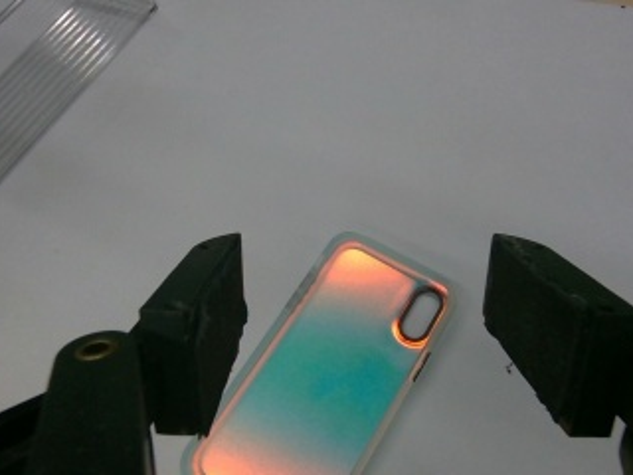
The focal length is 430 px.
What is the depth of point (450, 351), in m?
0.21
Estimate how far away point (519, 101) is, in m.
0.26
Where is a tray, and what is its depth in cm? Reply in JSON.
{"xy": [6, 109], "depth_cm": 34.9}
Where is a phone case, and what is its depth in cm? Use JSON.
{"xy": [335, 377], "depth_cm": 21.1}
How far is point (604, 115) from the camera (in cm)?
24.5
